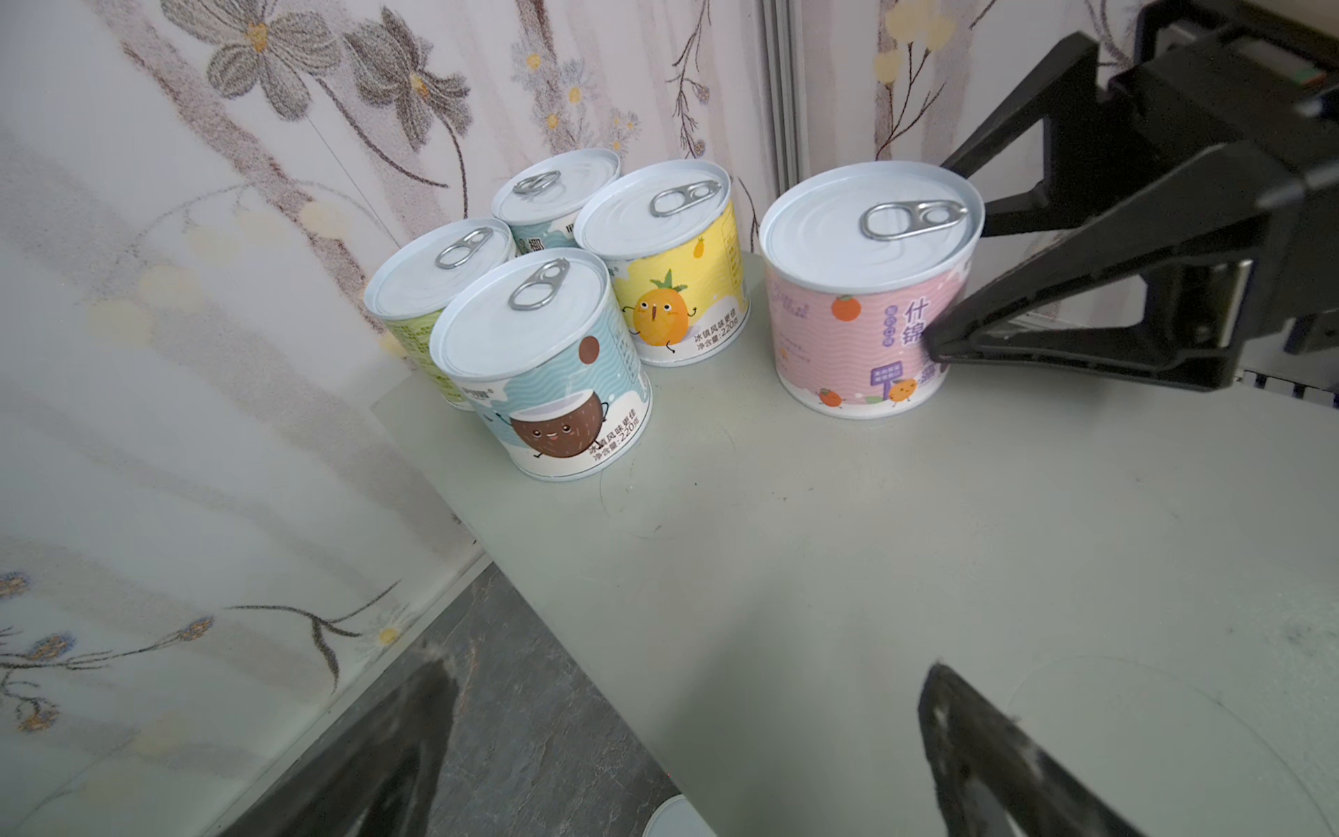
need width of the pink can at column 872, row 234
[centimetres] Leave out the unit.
6.4
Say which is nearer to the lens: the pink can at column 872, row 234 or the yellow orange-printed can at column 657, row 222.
pink can
